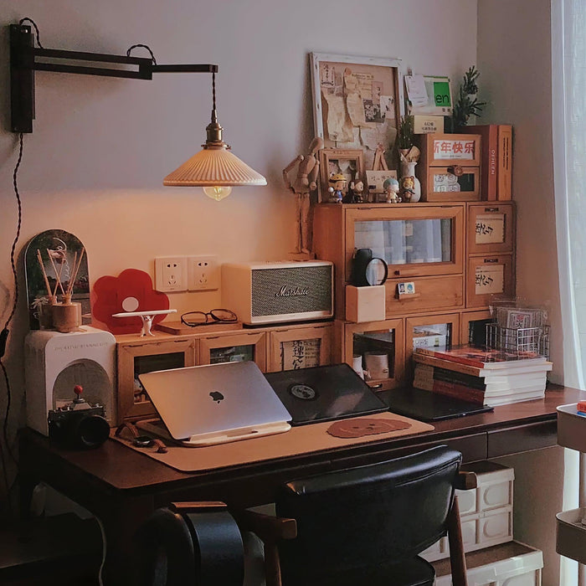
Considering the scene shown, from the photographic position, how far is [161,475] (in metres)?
1.94

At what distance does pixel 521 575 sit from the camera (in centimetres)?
276

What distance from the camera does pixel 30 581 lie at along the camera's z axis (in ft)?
6.76

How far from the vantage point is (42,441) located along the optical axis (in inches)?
87.8

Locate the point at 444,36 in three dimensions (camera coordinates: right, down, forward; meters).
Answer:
(0.54, -0.91, 3.08)

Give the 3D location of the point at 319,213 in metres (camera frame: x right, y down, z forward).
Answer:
(0.08, -0.25, 2.78)

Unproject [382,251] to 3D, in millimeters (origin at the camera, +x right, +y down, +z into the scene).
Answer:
(288, -133, 2777)

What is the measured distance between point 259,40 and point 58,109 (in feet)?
2.25

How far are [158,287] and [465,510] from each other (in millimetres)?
1192

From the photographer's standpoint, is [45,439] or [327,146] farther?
[327,146]

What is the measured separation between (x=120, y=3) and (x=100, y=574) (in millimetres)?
1536

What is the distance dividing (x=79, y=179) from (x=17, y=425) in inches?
27.6

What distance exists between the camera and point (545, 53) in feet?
9.43

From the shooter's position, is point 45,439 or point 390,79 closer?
point 45,439

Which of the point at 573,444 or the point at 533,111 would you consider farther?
the point at 533,111

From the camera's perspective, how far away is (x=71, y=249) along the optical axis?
95.0 inches

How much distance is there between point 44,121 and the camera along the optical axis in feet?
7.76

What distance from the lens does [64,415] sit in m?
2.18

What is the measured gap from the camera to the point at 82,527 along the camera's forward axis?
227 cm

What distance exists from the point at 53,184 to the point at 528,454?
178cm

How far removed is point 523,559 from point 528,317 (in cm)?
78
